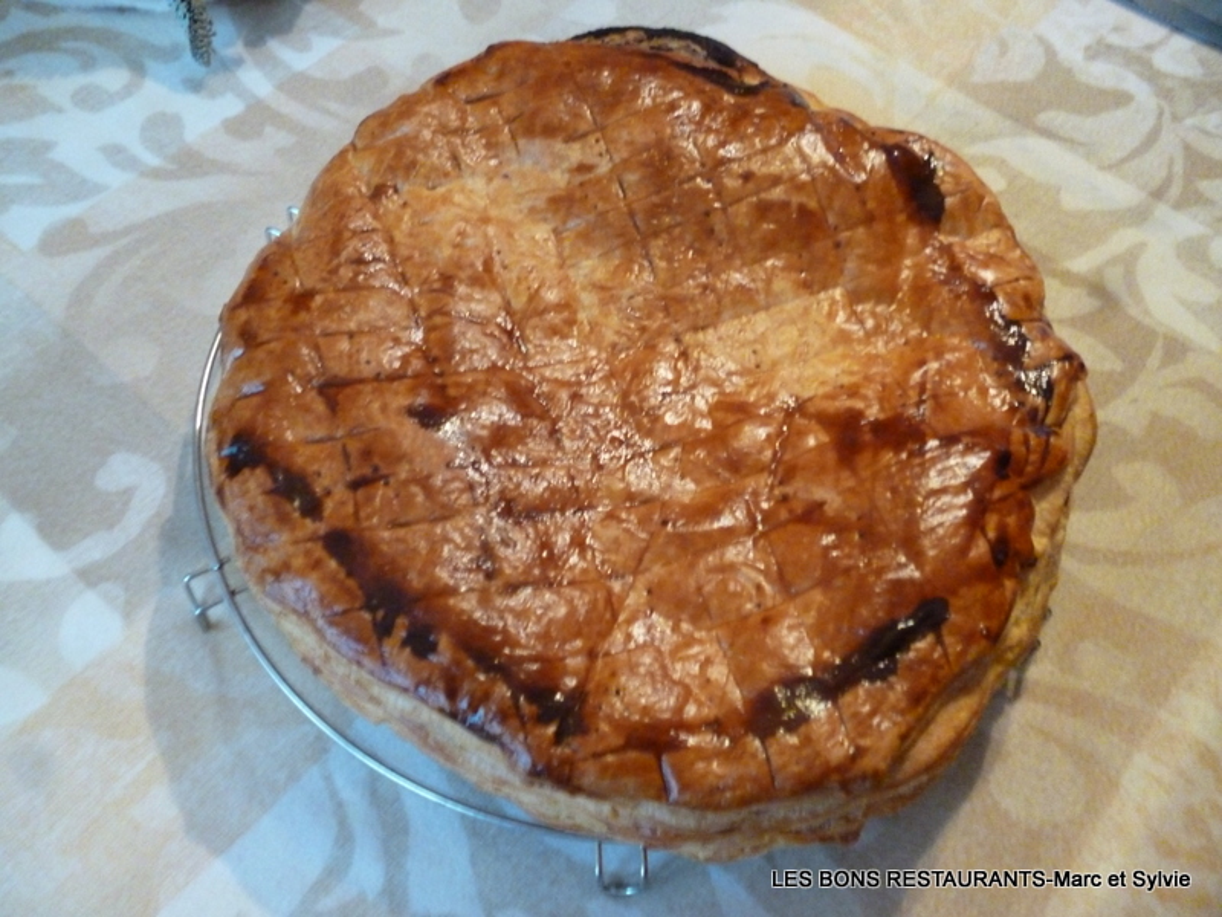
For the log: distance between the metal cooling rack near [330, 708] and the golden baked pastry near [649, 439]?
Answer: About 137 mm
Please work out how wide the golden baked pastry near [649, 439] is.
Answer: About 249 mm
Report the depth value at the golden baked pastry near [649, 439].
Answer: About 369 mm
